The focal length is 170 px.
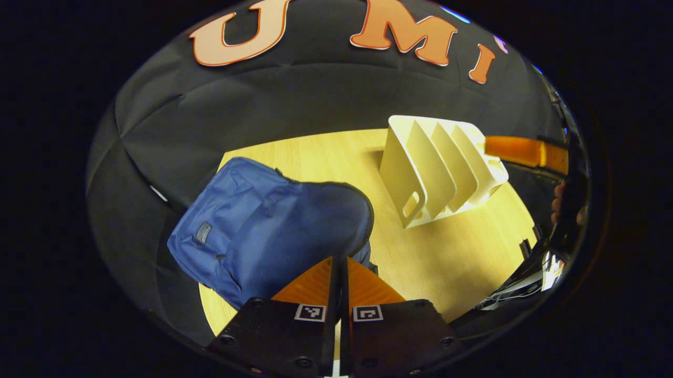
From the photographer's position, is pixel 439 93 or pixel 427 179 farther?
pixel 439 93

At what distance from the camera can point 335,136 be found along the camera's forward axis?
1.999 ft

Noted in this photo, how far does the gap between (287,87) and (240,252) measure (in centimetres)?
50.0

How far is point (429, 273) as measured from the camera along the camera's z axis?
0.994ft

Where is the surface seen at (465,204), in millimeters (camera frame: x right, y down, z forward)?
(377, 33, 384)

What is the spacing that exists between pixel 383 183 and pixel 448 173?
205 millimetres

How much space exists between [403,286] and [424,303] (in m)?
0.29

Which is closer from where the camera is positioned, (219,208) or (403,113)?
(219,208)

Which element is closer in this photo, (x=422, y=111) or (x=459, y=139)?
(x=459, y=139)

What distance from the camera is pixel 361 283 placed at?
0.10 m

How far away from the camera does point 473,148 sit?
356 mm

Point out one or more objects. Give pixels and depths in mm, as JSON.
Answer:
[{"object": "schoolbag", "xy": [262, 226], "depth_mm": 282}, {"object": "bookshelf", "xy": [439, 168], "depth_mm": 321}]

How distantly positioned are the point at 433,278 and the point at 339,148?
1.735 feet

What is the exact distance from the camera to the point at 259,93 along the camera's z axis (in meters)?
0.38

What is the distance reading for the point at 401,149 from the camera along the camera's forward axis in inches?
12.83

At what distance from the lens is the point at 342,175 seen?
0.49m

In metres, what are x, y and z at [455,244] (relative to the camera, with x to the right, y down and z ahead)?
(0.311, 0.149, 0.339)

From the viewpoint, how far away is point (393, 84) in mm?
429
